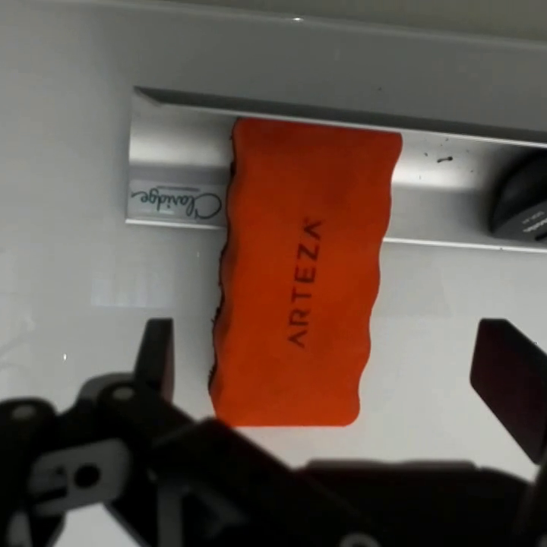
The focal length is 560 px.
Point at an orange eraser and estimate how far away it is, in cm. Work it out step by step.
Position in the image: (300, 274)
Edge pixels: (289, 426), (318, 125)
Span in pixels = sqrt((318 - 289)^2 + (426 - 125)^2) = 302 px
Actual span: about 10.6 cm
Distance from the camera = focal length * actual span / span in pixels = 560 * 10.6 / 302 = 19.7 cm
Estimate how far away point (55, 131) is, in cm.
22.6
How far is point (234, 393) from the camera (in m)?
0.20
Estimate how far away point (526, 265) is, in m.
0.26
